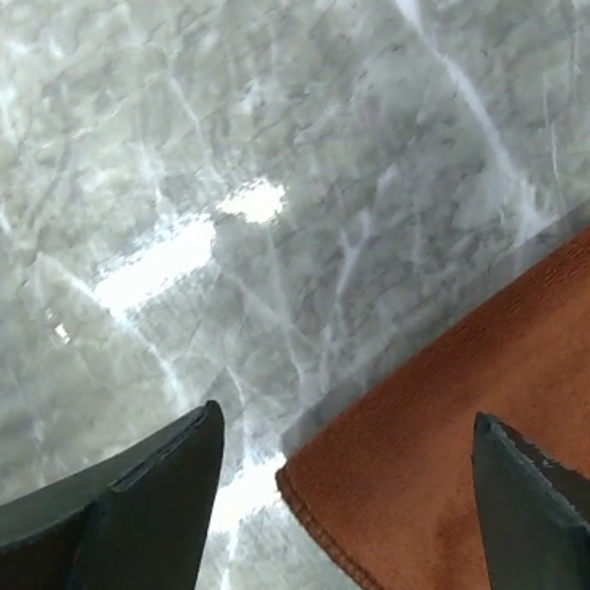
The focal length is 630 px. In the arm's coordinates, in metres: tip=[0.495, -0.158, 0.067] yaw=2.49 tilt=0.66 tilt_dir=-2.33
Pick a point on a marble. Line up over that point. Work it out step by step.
Marble: pixel (166, 187)
Spot straight below the gripper: (339, 369)
Offset right in the picture ~ -0.050 m
Offset up in the picture ~ 0.056 m
Picture right, in the arm's axes = (cos(yaw), sin(yaw)) = (cos(2.49), sin(2.49)) = (-0.795, 0.606)
Picture up, in the arm's axes = (-sin(yaw), cos(yaw)) = (-0.606, -0.795)
Move = offset right * picture right + offset up * picture up = -0.050 * (-0.795, 0.606) + 0.056 * (-0.606, -0.795) = (0.006, -0.075) m
New position = tip + move = (0.495, -0.158) + (0.006, -0.075) = (0.501, -0.233) m
Length of the move = sqrt(0.006**2 + (-0.075)**2) = 0.075 m
Lined up to begin with (within 0.02 m)? 0.075 >= 0.02, so no
